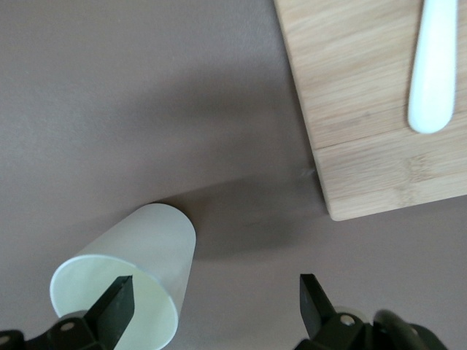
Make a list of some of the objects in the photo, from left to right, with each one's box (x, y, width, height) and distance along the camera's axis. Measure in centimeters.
white cup: [50, 203, 146, 147], 17.1 cm
wooden cutting board: [275, 0, 192, 220], 15.7 cm
white utensil handle: [408, 0, 50, 133], 15.7 cm

